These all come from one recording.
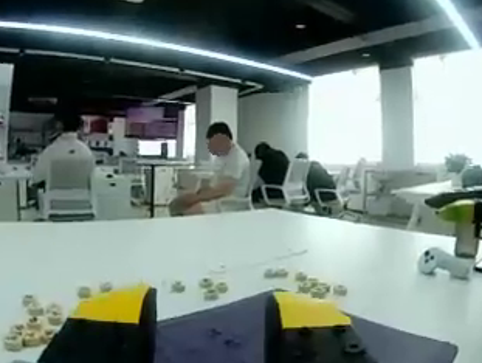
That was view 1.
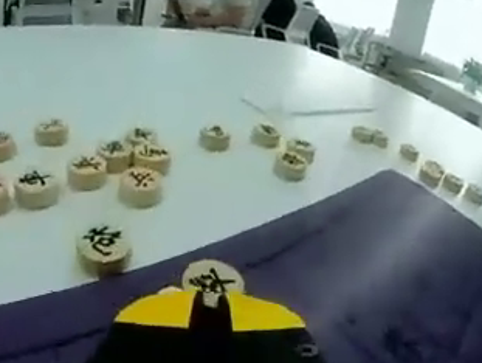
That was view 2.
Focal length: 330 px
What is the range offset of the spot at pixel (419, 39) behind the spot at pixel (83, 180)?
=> Approximately 378 centimetres
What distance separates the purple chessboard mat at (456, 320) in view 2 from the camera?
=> Approximately 15 centimetres
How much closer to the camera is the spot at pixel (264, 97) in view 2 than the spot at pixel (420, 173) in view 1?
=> 407 centimetres
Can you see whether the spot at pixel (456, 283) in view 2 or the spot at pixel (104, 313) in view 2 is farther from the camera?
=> The spot at pixel (456, 283) in view 2
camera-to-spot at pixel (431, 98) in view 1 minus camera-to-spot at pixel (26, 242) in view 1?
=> Approximately 358 centimetres
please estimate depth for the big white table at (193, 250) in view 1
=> Approximately 85 centimetres
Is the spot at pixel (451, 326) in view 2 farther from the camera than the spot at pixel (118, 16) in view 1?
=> No
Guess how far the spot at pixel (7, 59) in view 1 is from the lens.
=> Approximately 404 centimetres
